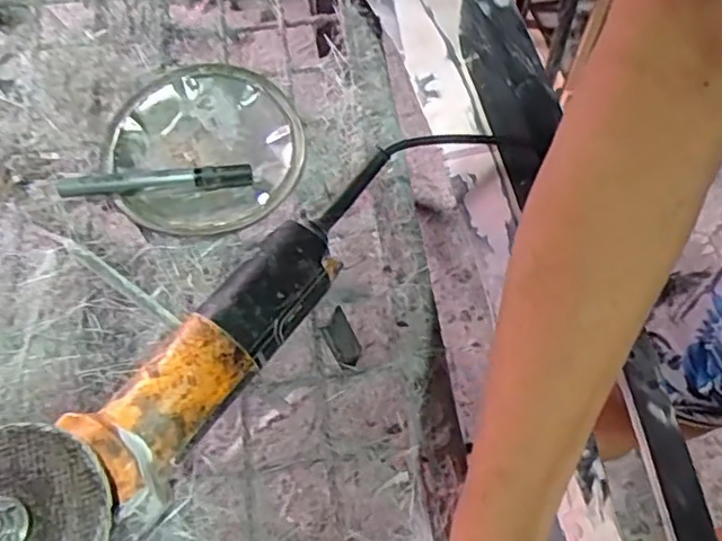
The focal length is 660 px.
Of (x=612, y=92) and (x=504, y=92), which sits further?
(x=504, y=92)

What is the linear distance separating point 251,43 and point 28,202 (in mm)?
229

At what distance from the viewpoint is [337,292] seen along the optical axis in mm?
478

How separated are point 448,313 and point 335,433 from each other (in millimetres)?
892

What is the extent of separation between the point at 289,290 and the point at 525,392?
177 mm

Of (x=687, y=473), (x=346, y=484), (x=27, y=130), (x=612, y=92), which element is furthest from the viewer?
(x=27, y=130)

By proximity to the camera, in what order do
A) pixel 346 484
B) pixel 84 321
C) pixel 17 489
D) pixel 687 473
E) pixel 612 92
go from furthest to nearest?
pixel 84 321 > pixel 346 484 > pixel 687 473 > pixel 17 489 > pixel 612 92

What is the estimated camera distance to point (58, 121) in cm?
53.7

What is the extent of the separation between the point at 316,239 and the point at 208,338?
0.093 metres

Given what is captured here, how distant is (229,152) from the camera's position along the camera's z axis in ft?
1.699

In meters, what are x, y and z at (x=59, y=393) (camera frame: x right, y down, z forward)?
(-0.202, 0.083, 0.442)

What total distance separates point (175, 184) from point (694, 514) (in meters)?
0.403

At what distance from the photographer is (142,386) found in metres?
0.382

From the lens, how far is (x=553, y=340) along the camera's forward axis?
0.924 feet

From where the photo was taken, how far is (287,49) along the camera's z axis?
577 mm

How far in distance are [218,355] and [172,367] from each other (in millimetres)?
27

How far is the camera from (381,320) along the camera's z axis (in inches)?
18.13

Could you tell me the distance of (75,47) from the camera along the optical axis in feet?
1.893

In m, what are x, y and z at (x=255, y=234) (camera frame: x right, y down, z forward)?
(-0.078, -0.026, 0.491)

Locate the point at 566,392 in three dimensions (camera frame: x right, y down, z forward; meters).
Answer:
(0.089, 0.053, 0.287)

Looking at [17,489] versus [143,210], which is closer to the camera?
[17,489]

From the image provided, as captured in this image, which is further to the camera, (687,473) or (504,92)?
(504,92)

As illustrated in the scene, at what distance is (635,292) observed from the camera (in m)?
0.284
